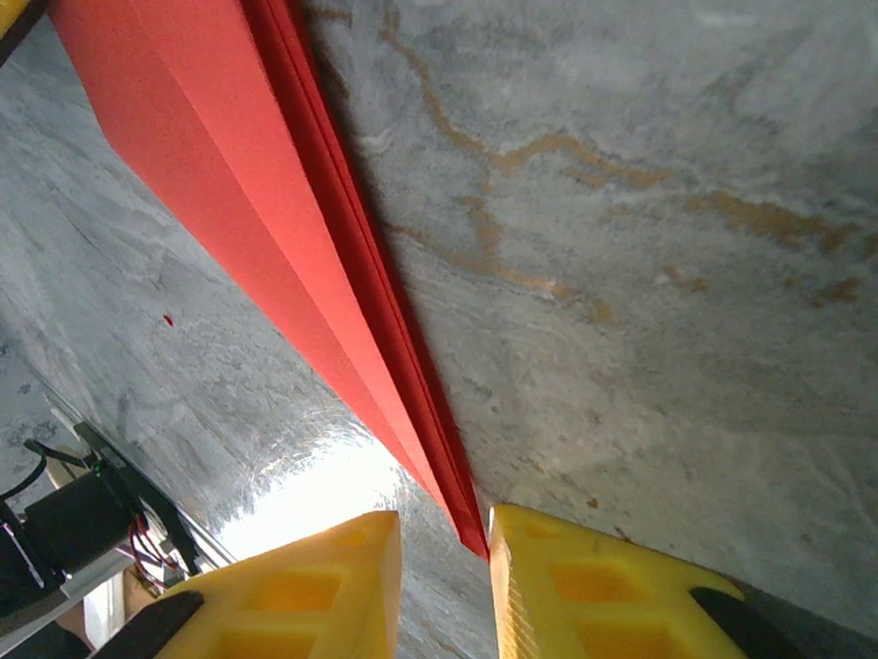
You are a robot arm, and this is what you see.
Getting the fingertips onto the creased bright red paper sheet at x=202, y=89 requires moving 4.2 centimeters left, 7.0 centimeters up and 3.2 centimeters forward.
